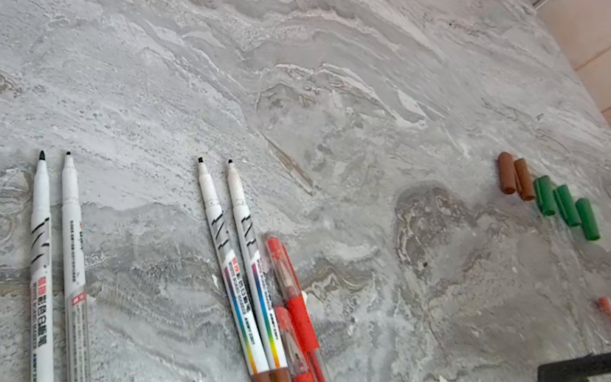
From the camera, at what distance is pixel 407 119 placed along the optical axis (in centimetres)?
48.3

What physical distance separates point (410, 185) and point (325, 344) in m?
0.170

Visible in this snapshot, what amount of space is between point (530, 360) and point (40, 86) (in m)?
0.400

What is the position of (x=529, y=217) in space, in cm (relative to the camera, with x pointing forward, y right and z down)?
(53.4, 19.8, 2.2)

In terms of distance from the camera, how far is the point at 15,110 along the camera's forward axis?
9.68 inches

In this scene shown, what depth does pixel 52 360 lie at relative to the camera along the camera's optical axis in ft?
0.666

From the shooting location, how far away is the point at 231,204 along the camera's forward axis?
0.315 meters

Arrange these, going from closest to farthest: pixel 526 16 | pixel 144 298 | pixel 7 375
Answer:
pixel 7 375 < pixel 144 298 < pixel 526 16

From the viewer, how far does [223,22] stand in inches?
15.20

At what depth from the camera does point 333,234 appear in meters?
0.361

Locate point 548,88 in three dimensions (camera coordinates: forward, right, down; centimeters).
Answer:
(71.4, 29.0, -12.4)

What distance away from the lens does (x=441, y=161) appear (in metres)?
0.486

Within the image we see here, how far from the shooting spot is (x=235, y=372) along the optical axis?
27.0 cm

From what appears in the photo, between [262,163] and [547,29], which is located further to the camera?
[547,29]

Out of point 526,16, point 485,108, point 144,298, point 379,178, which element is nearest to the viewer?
point 144,298

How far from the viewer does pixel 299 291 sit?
1.013ft

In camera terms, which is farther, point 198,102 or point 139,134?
point 198,102

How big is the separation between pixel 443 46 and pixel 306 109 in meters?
0.259

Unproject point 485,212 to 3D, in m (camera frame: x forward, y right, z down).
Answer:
(0.493, 0.149, 0.017)

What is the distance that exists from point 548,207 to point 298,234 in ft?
1.018

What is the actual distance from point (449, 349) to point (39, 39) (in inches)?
13.24

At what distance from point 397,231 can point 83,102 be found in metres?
0.248

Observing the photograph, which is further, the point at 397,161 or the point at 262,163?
the point at 397,161
